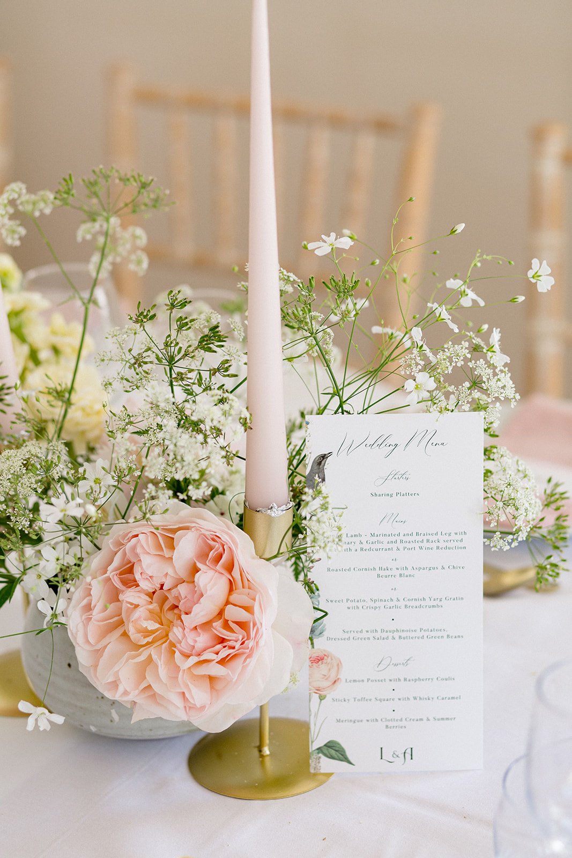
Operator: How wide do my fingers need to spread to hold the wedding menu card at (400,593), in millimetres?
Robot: It measures about 87 millimetres.
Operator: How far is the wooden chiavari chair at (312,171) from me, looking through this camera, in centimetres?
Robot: 169.2 centimetres or so.
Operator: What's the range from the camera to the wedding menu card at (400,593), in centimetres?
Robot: I'd say 69.8 centimetres.
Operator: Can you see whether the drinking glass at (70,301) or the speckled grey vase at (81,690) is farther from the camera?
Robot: The drinking glass.
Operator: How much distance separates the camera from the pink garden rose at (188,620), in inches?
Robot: Close to 24.9 inches.
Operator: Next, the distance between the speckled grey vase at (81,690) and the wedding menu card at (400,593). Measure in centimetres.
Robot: Approximately 18.0 centimetres.
